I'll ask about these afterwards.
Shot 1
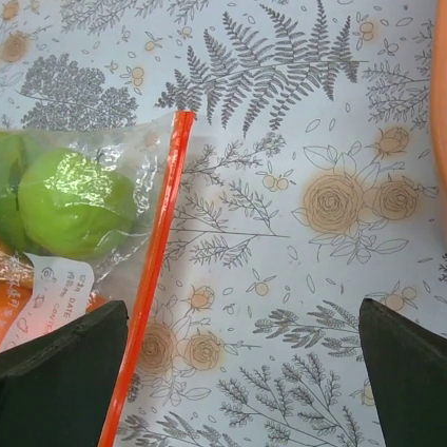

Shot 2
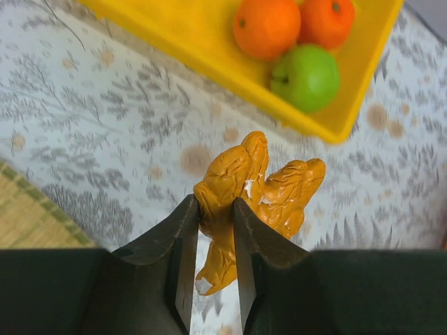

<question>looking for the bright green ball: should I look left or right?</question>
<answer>right</answer>
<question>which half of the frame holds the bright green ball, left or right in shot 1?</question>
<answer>left</answer>
